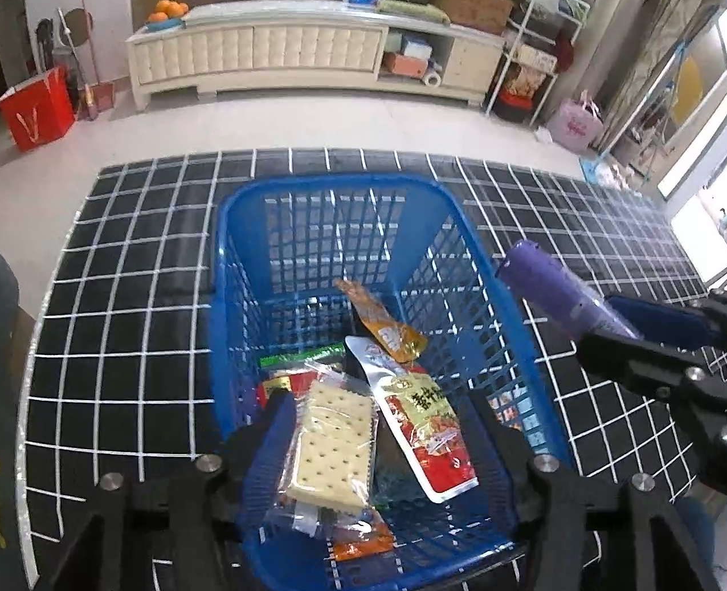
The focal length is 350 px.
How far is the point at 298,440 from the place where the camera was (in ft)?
0.56

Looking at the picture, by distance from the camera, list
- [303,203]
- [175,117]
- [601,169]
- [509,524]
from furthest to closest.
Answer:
1. [601,169]
2. [175,117]
3. [303,203]
4. [509,524]

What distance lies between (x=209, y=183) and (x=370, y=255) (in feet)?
0.82

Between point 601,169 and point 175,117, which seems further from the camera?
point 601,169

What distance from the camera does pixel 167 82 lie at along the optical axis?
3.743ft

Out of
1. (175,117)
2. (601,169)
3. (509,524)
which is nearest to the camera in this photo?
(509,524)

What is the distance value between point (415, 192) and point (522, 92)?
1.68 metres

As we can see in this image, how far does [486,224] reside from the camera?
43.8 cm

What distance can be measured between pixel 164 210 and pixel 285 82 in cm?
123.5

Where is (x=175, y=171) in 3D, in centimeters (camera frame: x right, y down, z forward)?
(-25.8, -17.1, 41.2)

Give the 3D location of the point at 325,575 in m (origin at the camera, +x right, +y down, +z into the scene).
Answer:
(-0.020, 0.139, 0.134)

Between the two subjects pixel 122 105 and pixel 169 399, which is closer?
pixel 169 399

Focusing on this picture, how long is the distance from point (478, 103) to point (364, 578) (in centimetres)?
187.3

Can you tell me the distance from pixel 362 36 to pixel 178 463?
59.64 inches

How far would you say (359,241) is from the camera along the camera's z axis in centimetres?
30.0

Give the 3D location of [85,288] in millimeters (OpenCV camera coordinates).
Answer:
(-307, -11, 299)

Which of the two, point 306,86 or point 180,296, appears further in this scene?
point 306,86

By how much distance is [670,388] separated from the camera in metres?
0.09

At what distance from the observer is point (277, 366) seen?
10.20 inches

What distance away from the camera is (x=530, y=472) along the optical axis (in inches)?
2.75

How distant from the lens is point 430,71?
137.4cm

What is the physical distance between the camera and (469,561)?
125 millimetres

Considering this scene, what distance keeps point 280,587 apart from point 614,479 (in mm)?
356
